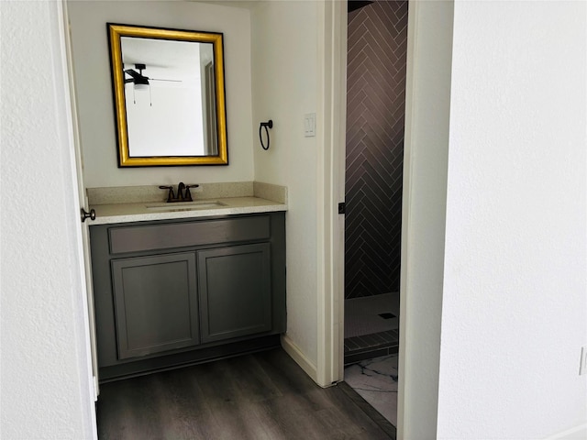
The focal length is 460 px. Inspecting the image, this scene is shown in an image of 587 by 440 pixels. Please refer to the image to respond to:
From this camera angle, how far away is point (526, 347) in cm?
167

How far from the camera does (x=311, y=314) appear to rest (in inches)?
95.9

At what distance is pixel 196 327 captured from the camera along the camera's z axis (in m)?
2.56

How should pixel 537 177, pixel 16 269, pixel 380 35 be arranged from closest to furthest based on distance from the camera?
1. pixel 16 269
2. pixel 537 177
3. pixel 380 35

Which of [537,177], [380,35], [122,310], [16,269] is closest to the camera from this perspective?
[16,269]

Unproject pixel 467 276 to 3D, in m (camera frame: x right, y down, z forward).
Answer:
(0.56, 0.18, 1.50)

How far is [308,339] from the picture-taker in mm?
2490

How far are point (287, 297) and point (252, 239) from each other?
42cm

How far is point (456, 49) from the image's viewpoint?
135cm

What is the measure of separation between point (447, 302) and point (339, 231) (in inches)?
33.1

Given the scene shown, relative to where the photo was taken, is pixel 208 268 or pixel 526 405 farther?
pixel 208 268

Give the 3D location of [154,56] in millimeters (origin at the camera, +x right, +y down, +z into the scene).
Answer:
(-832, -980, 2768)

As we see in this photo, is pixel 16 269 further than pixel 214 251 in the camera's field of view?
No

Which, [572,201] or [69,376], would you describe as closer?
[69,376]

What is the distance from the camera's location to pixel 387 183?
141 inches

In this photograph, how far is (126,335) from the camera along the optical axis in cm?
241

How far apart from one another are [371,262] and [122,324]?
195 cm

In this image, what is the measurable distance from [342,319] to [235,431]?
0.73 meters

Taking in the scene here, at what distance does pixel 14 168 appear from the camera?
94 centimetres

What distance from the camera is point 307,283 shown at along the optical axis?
246 centimetres

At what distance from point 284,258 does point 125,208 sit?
0.94 meters

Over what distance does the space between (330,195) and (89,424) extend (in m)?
1.41

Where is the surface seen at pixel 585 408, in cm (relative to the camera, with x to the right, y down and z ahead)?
(118, 76, 186)
